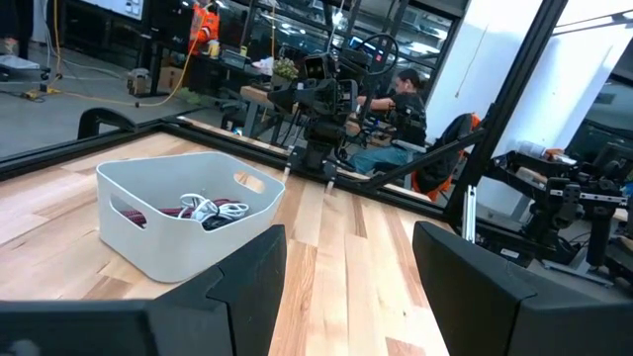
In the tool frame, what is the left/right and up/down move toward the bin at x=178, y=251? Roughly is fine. left: 15cm; down: 11cm
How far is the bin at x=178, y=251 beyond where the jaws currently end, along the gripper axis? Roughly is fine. 17cm
